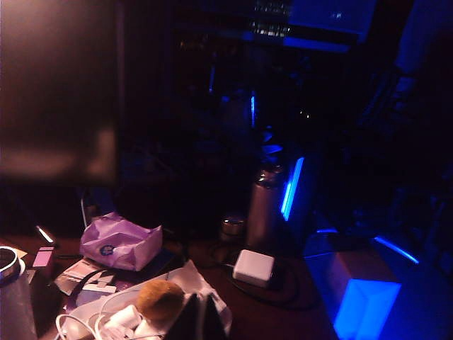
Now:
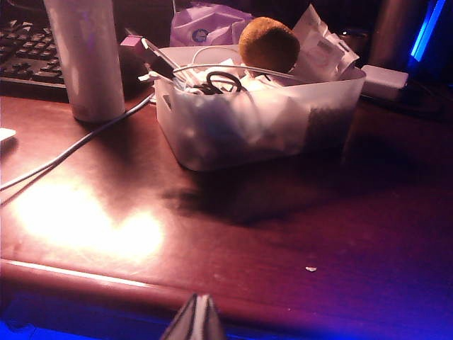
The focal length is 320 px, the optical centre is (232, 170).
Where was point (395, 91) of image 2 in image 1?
[262, 281]
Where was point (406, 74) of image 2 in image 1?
[272, 259]
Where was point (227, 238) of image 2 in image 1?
out of view
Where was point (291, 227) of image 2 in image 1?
out of view
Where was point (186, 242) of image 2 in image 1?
out of view
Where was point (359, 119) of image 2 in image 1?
[238, 319]
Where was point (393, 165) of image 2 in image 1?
out of view
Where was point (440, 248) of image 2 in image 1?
out of view
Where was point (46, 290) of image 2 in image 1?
out of view
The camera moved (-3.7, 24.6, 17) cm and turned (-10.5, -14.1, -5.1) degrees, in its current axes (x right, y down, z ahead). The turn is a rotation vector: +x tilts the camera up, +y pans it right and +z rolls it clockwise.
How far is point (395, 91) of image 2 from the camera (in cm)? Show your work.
Match in image 1: (262, 281)
Lens distortion: small
Corrected for the turn = (262, 281) rotated by (10.5, 14.1, 5.1) degrees = (334, 228)
Disparity in y = 228 - 91 = 137 px
Pixels from centre = 228 - 170 = 58 px
Depth = (focal length * move down - pixels from centre * move ahead) / disparity = (320 * 24.6 - 58 * 17) / 137 = (7872 - 986) / 137 = 6886 / 137 = 50.3 cm
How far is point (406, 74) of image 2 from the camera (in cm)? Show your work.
Match in image 1: (272, 259)
Lens distortion: small
Corrected for the turn = (272, 259) rotated by (10.5, 14.1, 5.1) degrees = (347, 208)
Disparity in y = 208 - 74 = 134 px
Pixels from centre = 208 - 170 = 38 px
Depth = (focal length * move down - pixels from centre * move ahead) / disparity = (320 * 24.6 - 38 * 17) / 134 = (7872 - 646) / 134 = 7226 / 134 = 53.9 cm
